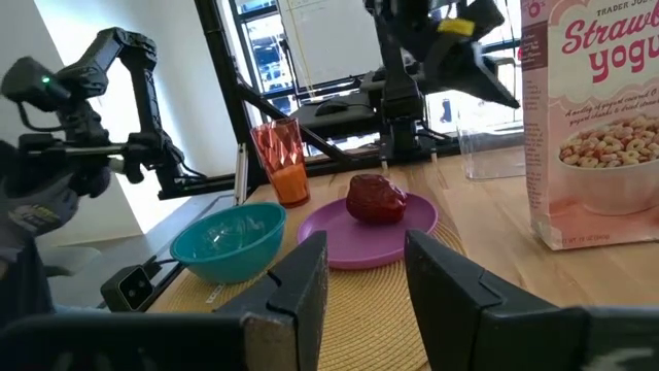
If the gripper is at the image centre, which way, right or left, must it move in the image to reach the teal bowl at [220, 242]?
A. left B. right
A. left
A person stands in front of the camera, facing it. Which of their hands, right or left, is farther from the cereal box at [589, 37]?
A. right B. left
A. right
